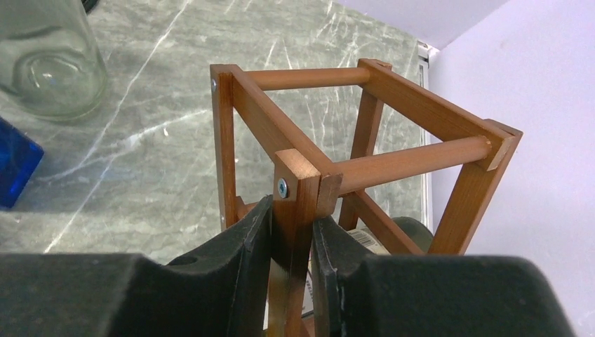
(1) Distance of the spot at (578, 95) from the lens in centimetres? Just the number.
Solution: 32.3
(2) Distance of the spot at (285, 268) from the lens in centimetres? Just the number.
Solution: 12.6
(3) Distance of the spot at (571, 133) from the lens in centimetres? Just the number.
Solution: 32.2
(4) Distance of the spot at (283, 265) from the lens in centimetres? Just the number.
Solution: 12.7
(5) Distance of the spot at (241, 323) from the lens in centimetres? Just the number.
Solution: 8.2
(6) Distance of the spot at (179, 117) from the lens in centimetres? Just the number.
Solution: 32.3
